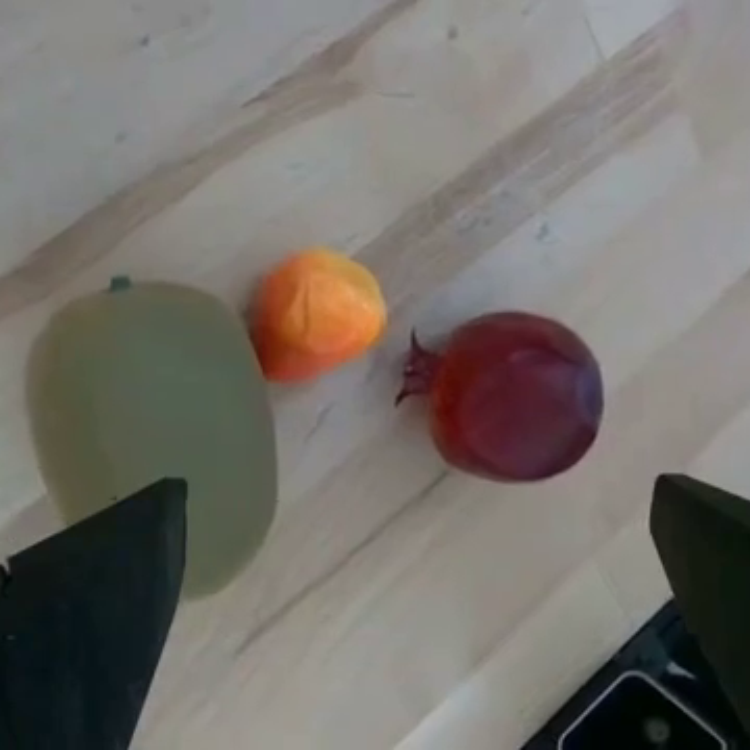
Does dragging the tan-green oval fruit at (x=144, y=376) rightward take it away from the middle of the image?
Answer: no
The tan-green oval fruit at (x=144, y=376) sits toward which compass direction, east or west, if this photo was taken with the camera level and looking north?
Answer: west
